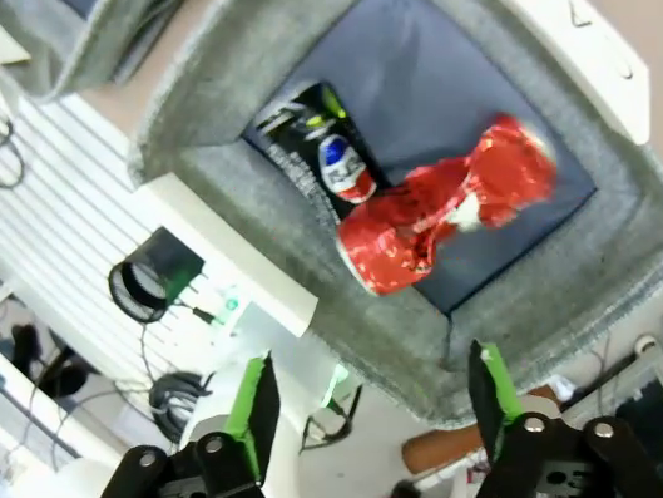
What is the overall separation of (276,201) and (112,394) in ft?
1.980

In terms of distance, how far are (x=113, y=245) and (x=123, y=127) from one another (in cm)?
28.0

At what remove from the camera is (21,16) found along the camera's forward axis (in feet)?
0.967

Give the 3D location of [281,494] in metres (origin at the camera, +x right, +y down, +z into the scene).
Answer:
(-0.044, 0.203, 0.342)

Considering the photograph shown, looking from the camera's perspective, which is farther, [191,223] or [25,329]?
[25,329]

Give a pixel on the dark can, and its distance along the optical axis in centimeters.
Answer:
(325, 158), 30.1 centimeters

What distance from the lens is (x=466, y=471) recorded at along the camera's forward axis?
5.079 feet

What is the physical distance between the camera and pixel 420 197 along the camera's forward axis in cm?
25.8

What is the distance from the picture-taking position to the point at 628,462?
78 mm

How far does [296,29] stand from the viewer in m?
0.271

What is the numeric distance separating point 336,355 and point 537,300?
0.501ft

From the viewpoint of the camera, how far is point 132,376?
2.304ft

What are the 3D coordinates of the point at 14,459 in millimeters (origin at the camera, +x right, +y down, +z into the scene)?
(-684, 436, 733)

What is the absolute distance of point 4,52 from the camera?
25.4cm

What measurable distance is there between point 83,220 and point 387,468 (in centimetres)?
155.2

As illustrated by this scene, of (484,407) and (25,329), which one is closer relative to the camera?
(484,407)

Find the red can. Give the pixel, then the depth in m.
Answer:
(444,207), 0.252 m

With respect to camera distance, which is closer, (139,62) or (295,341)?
(139,62)

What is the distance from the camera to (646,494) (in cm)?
6.7
